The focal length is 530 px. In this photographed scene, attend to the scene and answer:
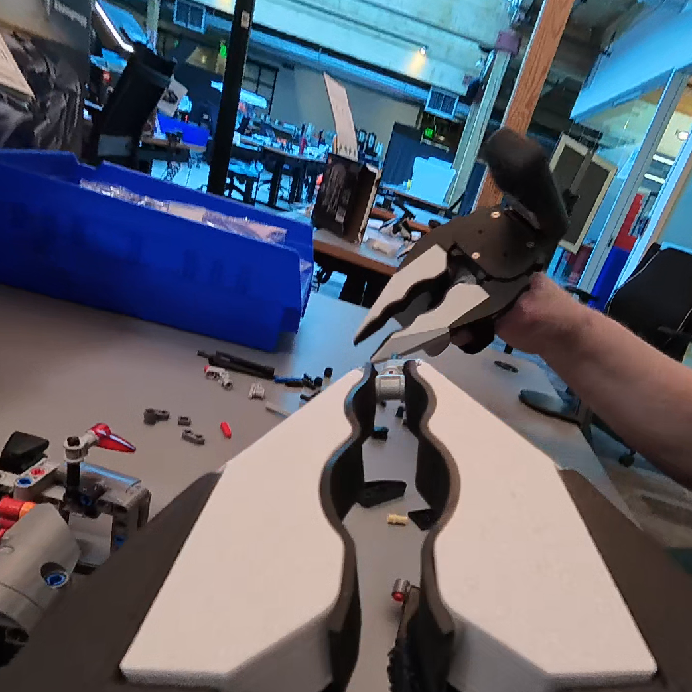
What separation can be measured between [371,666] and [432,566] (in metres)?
0.17

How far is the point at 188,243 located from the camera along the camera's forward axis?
0.49 m

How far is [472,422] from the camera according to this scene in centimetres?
10.5

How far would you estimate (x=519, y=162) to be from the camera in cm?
35.6

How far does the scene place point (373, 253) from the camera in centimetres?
192.3

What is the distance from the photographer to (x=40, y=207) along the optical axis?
1.602 ft

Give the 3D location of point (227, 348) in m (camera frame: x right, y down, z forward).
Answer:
(-0.107, 0.009, 0.515)

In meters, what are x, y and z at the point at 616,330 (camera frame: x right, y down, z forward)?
(0.239, -0.009, 0.454)

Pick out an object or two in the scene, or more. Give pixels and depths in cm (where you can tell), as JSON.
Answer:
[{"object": "grey table", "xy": [66, 372], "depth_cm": 39.2}, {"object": "blue bin", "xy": [134, 241], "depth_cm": 49.6}, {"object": "small grey lego connector", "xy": [390, 387]}]

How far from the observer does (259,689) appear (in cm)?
6.0

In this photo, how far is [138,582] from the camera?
0.07 meters

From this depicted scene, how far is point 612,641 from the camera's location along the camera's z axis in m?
0.06
